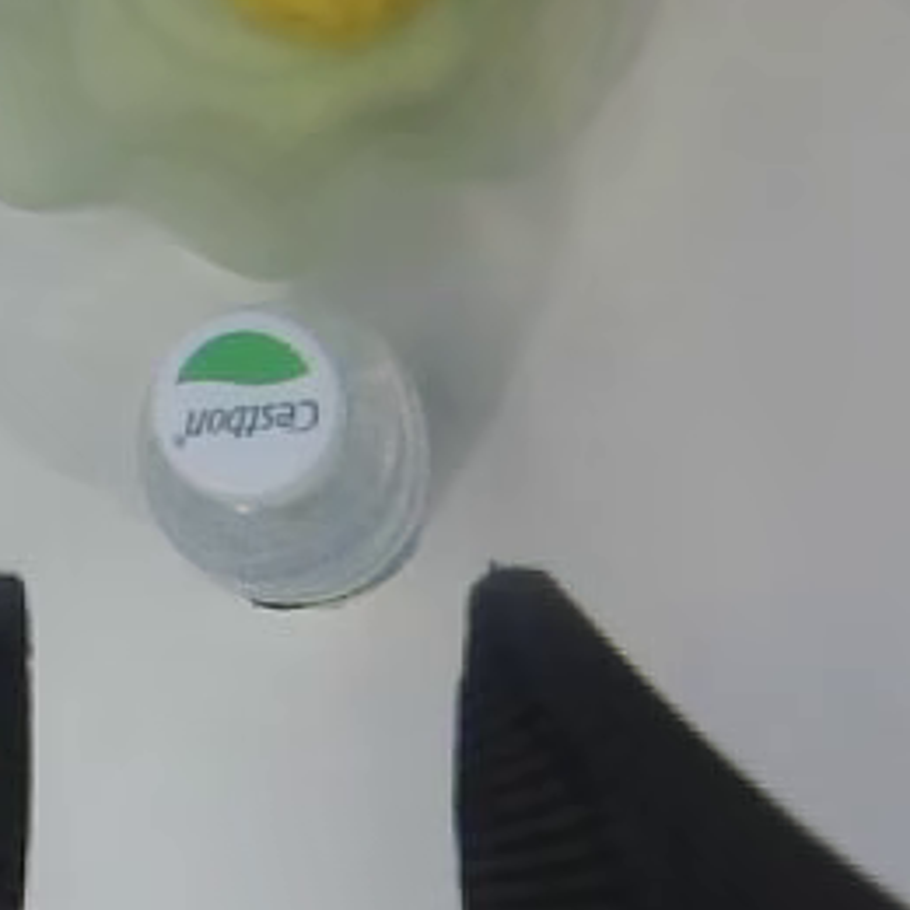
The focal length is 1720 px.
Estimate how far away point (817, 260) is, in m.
0.45
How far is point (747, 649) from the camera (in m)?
0.43
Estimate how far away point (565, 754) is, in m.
0.09
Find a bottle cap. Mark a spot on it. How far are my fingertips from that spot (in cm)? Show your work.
Where the fingertips would meet: at (240, 697), depth ≈ 12.0 cm
Bottle cap: at (250, 397), depth ≈ 27.8 cm
Ahead = object depth - fingertip depth = 27.8 - 12.0 = 15.8 cm
Right of the fingertips ≈ 0.5 cm
Down from the fingertips ≈ -0.7 cm
Distance = sqrt(ahead^2 + right^2 + down^2) = sqrt(15.8^2 + 0.5^2 + (-0.7)^2) = 15.8 cm
